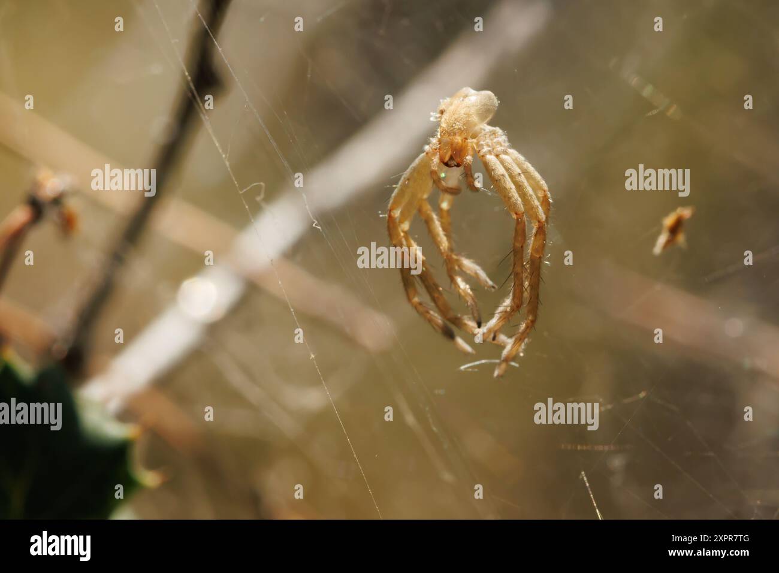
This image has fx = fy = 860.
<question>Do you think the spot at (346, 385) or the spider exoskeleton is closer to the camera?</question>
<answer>The spider exoskeleton</answer>
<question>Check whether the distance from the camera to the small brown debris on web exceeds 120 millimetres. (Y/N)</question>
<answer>N</answer>
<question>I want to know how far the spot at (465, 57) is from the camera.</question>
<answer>About 57 millimetres</answer>
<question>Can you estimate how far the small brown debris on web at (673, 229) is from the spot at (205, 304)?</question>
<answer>About 30 millimetres</answer>
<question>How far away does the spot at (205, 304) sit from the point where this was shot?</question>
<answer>About 56 millimetres</answer>
